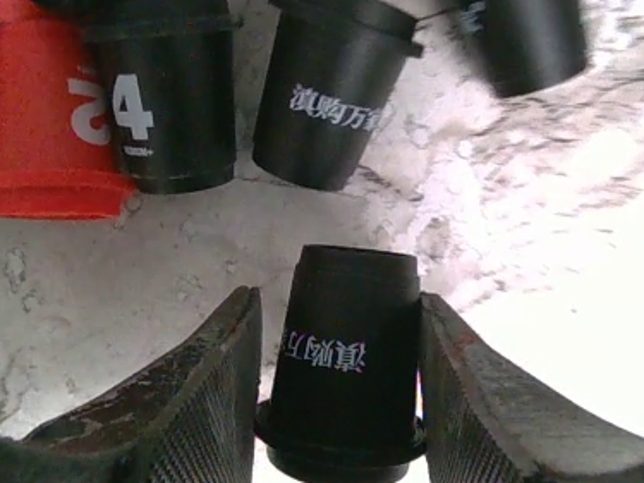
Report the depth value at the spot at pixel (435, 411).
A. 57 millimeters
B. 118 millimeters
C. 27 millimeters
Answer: B
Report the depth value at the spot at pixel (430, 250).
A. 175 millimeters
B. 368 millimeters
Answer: A
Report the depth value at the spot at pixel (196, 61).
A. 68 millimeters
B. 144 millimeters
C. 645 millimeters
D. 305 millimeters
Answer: B
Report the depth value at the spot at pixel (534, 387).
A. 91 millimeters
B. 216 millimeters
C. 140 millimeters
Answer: A
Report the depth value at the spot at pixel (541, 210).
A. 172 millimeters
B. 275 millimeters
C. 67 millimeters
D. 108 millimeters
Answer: A
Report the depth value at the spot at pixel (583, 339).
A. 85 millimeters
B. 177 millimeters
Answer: B
